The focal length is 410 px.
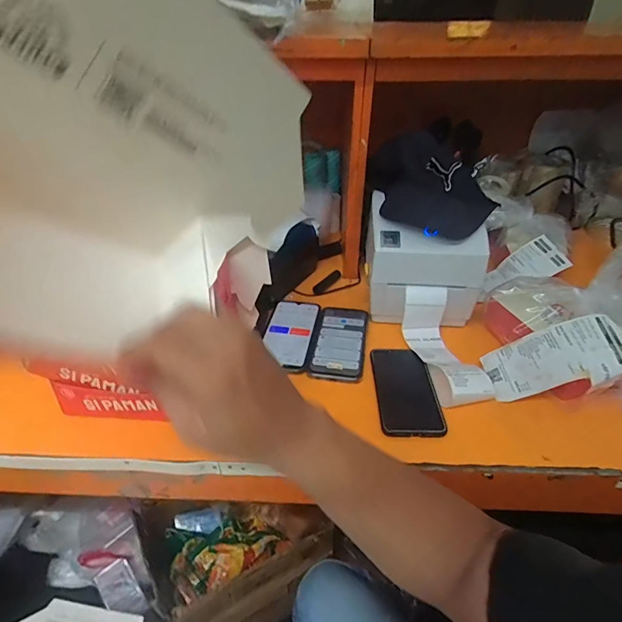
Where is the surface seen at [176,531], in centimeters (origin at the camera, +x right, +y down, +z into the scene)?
(-31.0, 50.9, 94.8)

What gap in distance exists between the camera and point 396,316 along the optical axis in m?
0.67

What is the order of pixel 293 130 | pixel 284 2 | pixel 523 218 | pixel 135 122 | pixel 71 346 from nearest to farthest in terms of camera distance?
pixel 135 122, pixel 293 130, pixel 71 346, pixel 284 2, pixel 523 218

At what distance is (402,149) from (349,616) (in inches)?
27.57

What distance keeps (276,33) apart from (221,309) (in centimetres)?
42.9

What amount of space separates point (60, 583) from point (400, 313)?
3.479ft

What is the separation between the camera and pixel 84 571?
997mm

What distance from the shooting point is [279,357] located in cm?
62.0

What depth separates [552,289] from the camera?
1.997 ft

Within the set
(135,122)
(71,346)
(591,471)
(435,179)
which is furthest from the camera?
(435,179)

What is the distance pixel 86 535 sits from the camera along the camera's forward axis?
1.01 meters

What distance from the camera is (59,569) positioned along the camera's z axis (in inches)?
39.90

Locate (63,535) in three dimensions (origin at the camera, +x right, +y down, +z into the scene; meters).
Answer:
(-0.612, 0.556, 1.019)

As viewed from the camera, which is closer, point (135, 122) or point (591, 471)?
point (135, 122)

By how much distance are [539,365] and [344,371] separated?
0.26 m

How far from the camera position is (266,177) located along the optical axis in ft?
1.00

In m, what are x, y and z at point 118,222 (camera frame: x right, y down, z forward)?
(-0.146, -0.067, 0.313)

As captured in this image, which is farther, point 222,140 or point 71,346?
point 71,346

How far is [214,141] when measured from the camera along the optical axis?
0.889ft

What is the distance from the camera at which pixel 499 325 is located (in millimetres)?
639

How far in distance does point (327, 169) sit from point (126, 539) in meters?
1.00

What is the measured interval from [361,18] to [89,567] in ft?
4.70

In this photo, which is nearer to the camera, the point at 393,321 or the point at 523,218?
the point at 393,321
